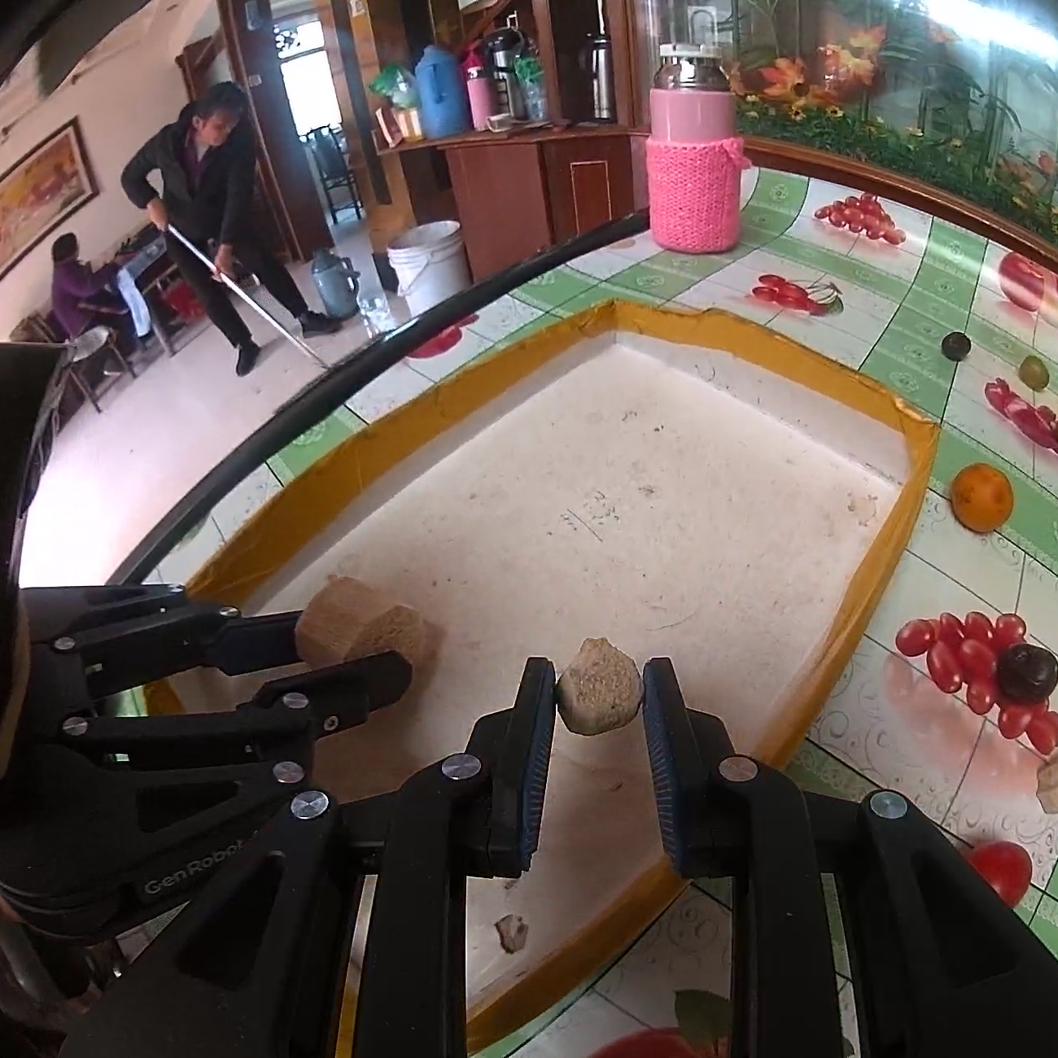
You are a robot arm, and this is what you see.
The tomato at pixel (x=915, y=637) would vanish from the frame earliest under a pan in which direction, right or left?
=> Left
Suppose the image were accidentally flipped left-to-right. On which side of centre would the tomato at pixel (x=915, y=637) then be, right or left?
=> Left
